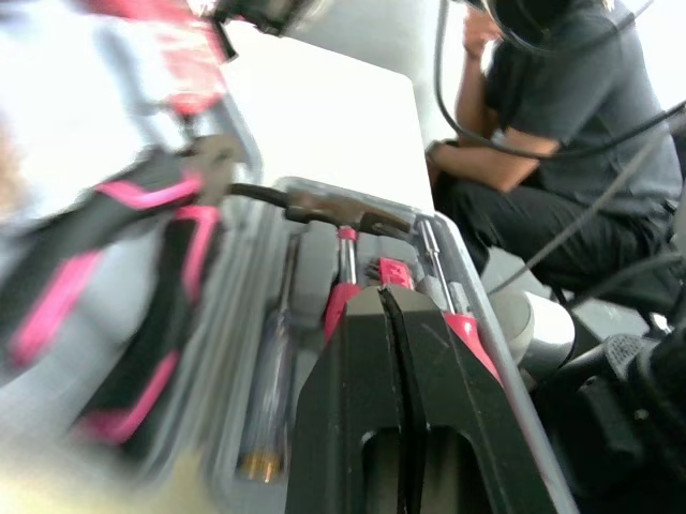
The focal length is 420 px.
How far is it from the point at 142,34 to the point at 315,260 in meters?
0.115

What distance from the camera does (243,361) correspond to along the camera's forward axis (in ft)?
0.484

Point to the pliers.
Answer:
(178,268)

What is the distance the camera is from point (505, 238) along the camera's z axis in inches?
34.42

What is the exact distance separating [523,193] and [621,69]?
267 millimetres

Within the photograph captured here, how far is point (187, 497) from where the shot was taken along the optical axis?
0.369 feet

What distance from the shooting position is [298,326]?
0.567ft

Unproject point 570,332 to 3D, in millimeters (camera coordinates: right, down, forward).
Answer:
(198, 63, 369)

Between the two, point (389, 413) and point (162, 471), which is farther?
point (162, 471)

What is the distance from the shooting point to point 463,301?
21.5 cm

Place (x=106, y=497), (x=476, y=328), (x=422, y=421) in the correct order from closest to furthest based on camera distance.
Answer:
(x=422, y=421), (x=106, y=497), (x=476, y=328)

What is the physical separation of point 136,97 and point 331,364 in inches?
4.79

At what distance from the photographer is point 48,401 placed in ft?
0.371

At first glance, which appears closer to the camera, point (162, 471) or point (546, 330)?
point (162, 471)

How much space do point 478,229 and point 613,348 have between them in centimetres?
61.1

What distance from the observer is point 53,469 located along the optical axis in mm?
108

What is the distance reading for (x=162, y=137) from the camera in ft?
0.480

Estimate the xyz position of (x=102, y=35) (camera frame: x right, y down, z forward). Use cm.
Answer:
(-7.9, -7.3, 13.3)
